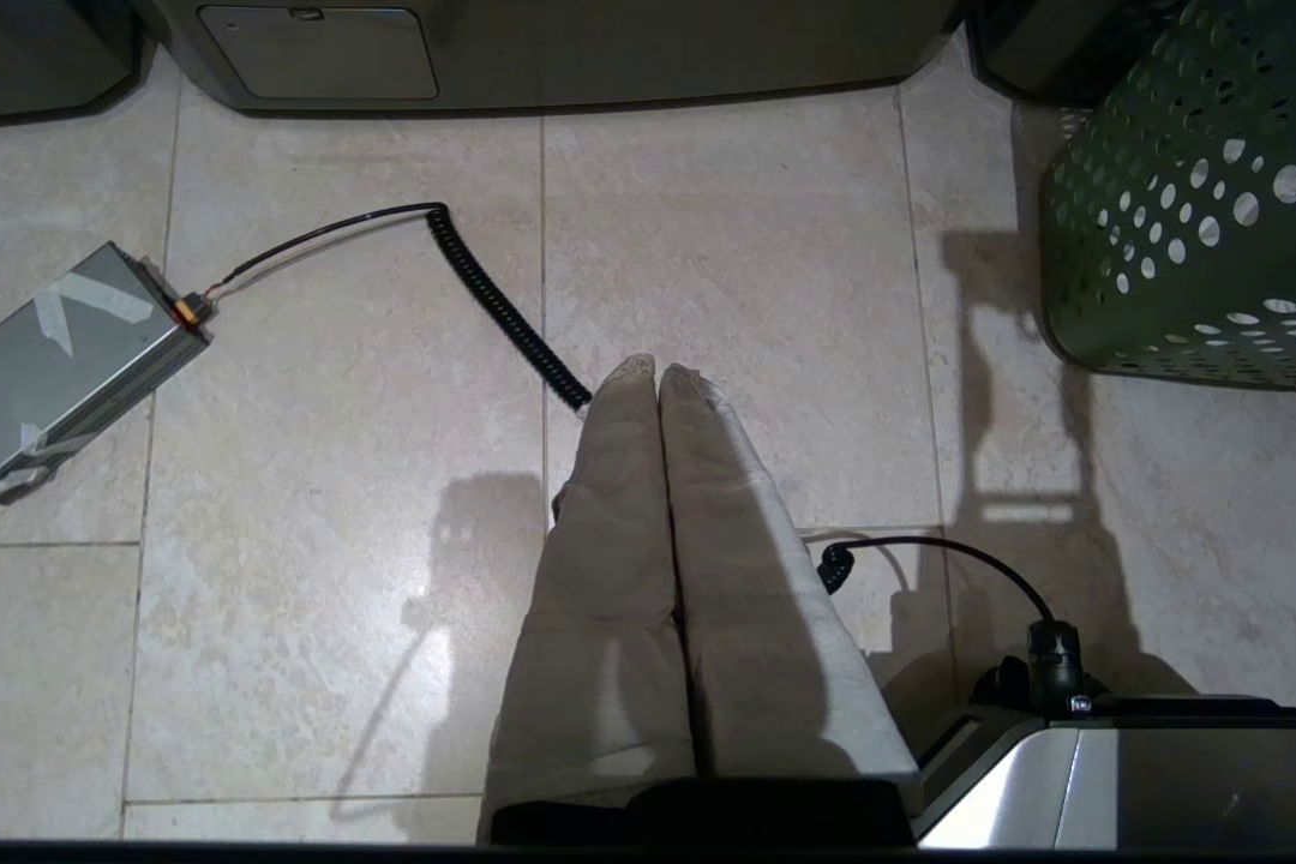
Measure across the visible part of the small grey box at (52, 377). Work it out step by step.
Physical span: about 11.1 cm
Edge pixels: (7, 318), (96, 435)
Span in the image = sqrt((96 - 7)^2 + (435 - 318)^2) = 147 px
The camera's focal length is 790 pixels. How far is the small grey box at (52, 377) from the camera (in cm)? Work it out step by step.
Depth = focal length * physical span / span in the image = 790 * 11.1 / 147 = 59.7 cm
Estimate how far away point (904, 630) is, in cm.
64.0
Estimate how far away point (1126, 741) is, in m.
0.39
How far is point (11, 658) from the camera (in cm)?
63.7
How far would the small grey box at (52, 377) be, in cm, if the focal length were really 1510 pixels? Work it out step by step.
Depth = focal length * physical span / span in the image = 1510 * 11.1 / 147 = 114.0 cm
